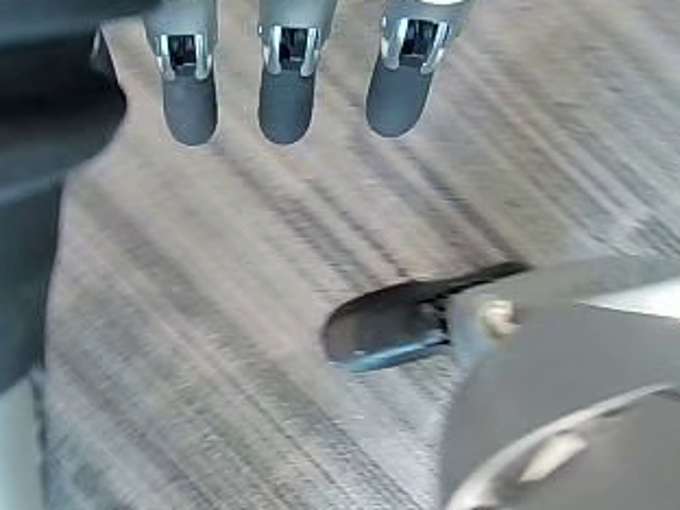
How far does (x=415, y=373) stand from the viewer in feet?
2.05

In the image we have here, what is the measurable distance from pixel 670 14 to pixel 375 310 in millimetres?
390

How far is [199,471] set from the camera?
612 millimetres

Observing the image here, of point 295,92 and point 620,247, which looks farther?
point 620,247

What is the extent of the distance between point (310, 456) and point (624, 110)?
43.1 centimetres

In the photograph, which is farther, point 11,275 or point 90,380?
point 90,380

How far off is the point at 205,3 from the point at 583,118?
0.57 m

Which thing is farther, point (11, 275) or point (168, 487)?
point (168, 487)

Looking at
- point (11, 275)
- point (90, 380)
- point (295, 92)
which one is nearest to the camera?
point (11, 275)

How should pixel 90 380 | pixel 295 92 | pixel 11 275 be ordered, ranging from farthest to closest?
pixel 90 380 > pixel 295 92 > pixel 11 275

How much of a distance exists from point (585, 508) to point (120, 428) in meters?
0.52

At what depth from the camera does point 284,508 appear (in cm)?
61.8

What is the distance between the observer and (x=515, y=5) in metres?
0.64

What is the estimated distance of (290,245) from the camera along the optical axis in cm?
62.3

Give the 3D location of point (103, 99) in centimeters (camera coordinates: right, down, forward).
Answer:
(-2.4, -1.6, 6.4)

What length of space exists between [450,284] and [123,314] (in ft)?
0.99

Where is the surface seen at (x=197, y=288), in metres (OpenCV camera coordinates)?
(-0.136, 0.032, 0.614)

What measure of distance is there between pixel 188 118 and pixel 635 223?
1.858 feet

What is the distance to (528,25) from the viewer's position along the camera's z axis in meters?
0.64

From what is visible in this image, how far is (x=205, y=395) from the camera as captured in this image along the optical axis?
2.010 feet

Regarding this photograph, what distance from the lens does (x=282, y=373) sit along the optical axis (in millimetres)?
619

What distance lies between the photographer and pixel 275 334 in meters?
0.62

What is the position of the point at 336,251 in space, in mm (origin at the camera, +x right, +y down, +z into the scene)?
(-5, -3, 624)
